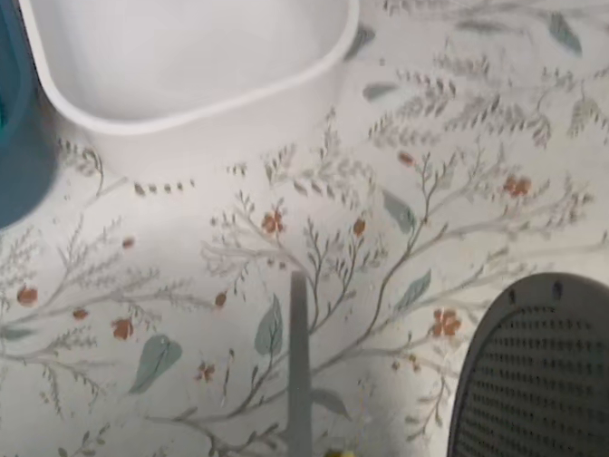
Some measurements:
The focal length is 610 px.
If I'm looking through this camera, how far away is point (82, 451) (centimetres)? Number only.
28.3
If I'm looking through this camera, how far away is point (236, 417) (centimetres)? Number only.
29.0
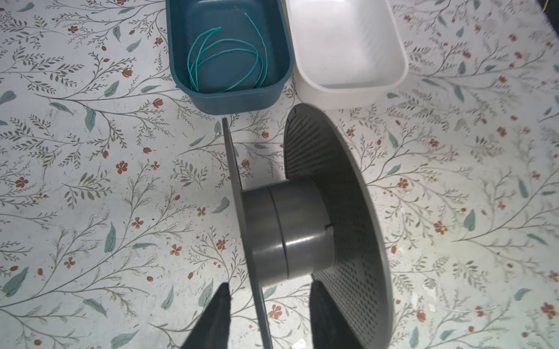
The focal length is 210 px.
If I'm looking through this camera, how far away is point (39, 126) (centimetres)? Number only.
29.6
If I'm looking through this camera, how far away is point (123, 143) (centimetres)? Number only.
30.4
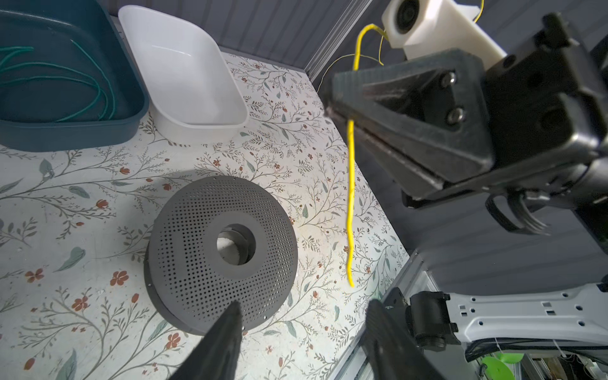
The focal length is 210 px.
If I'm looking through this camera, how far away is point (433, 263) (centimetres)? Number only.
69.5
If I'm looking through this camera, how far away is point (249, 37) (centimetres)? Number only.
61.7
